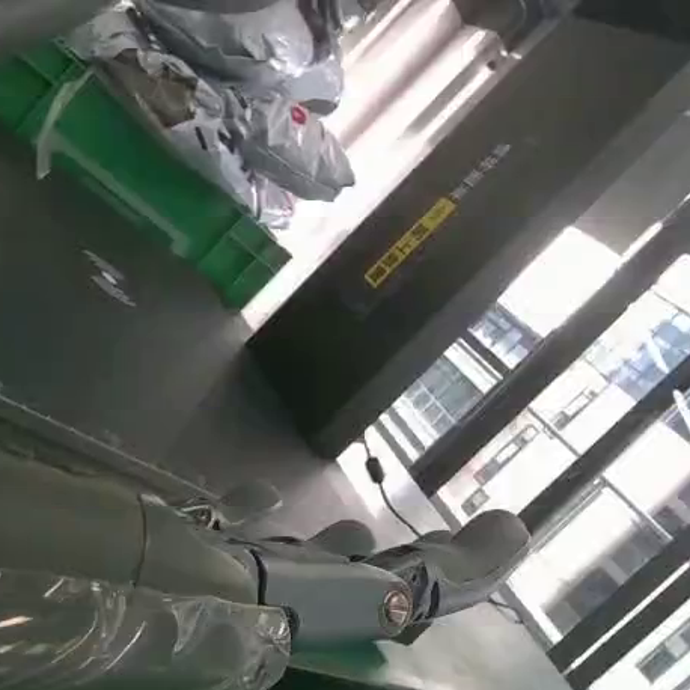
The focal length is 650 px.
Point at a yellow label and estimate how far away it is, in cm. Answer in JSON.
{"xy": [377, 274], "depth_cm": 51.9}
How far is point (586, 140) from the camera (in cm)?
46.4
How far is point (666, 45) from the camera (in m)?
0.460
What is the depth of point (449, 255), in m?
0.487
